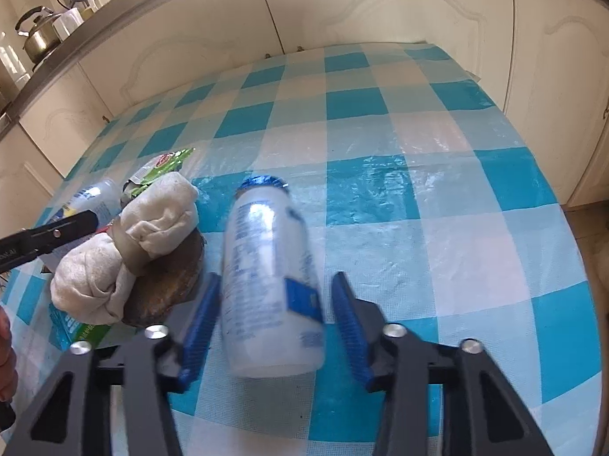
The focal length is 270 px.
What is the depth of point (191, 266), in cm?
13.9
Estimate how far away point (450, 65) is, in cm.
23.8
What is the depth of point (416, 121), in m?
0.192
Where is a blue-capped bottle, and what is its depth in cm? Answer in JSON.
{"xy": [272, 308], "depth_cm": 9.0}
